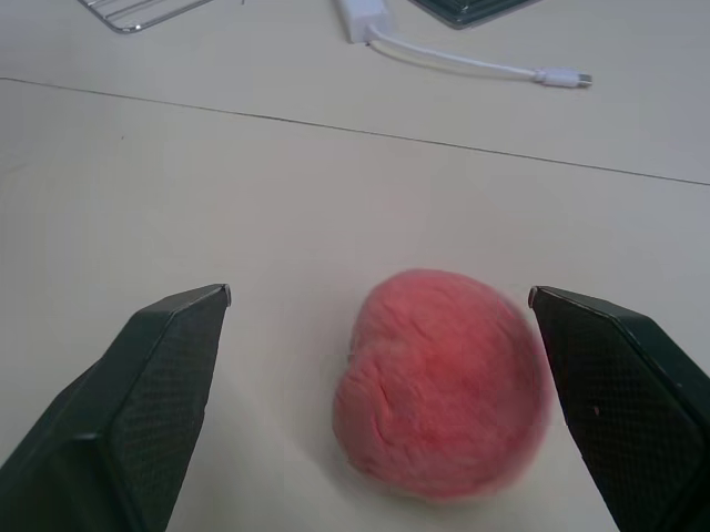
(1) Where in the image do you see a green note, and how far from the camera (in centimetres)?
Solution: green note not visible
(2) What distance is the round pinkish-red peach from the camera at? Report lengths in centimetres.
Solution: 9.5
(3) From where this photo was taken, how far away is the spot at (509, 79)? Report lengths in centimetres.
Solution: 27.5
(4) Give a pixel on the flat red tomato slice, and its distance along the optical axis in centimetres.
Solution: flat red tomato slice not found
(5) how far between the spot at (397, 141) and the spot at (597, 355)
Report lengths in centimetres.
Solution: 18.5
